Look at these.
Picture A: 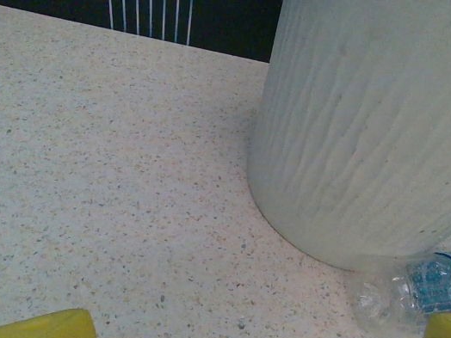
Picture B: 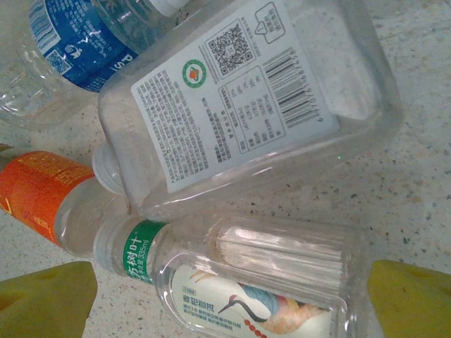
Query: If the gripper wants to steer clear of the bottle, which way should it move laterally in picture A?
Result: left
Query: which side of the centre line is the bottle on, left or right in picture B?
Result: left
